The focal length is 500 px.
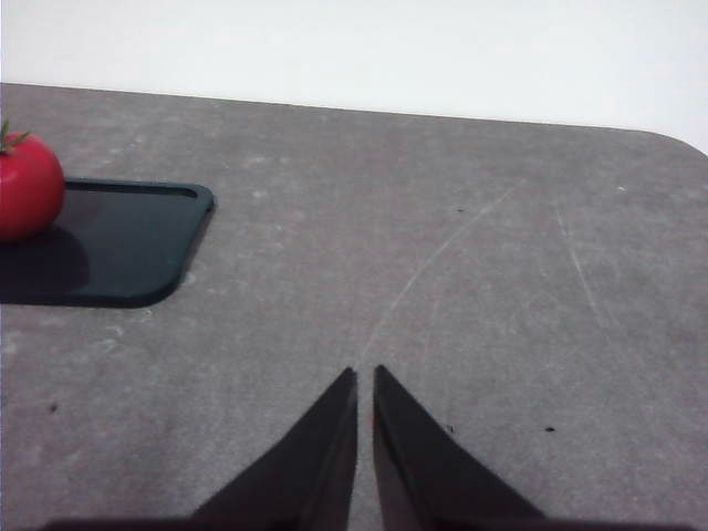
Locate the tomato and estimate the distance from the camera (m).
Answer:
(28,186), 0.330 m

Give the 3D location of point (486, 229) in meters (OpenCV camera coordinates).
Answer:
(0.108, -0.031, 0.438)

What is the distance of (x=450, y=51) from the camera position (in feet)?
2.132

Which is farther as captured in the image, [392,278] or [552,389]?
[392,278]

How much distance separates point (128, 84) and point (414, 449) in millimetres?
710

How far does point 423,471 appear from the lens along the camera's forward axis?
76 mm

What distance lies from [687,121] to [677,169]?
0.154 meters

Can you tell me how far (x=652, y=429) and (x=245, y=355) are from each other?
0.225 m

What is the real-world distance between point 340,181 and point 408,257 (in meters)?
0.143

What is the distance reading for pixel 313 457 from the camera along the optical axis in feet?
0.265

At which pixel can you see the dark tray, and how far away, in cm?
(123, 245), 36.0 cm

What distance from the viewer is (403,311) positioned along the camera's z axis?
13.06 inches

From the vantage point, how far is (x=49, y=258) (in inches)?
13.36

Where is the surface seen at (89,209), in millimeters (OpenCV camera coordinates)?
(-218, -44, 400)

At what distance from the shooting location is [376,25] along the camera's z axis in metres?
0.629

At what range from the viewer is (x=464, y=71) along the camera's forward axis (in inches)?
26.14

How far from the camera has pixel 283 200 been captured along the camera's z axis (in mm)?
449

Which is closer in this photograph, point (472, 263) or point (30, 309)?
point (30, 309)

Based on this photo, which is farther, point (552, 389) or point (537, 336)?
point (537, 336)
